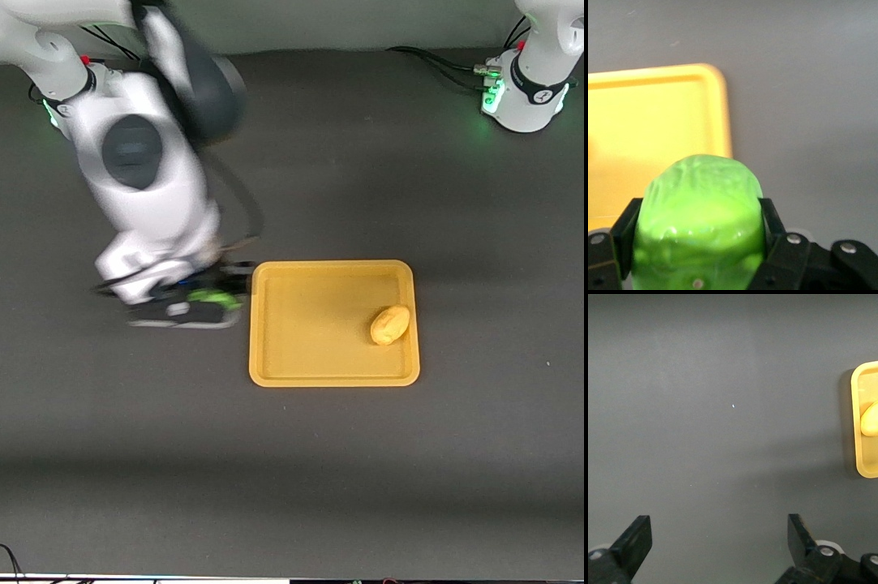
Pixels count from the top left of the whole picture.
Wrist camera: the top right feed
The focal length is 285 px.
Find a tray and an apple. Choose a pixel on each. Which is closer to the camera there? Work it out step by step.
Tray: pixel (625, 121), depth ~ 45.2 cm
Apple: pixel (698, 216), depth ~ 12.4 cm
Compare the depths: 12.4 < 45.2
Closer: apple
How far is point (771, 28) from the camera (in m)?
0.432
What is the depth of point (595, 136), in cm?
45.6
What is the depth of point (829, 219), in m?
0.472
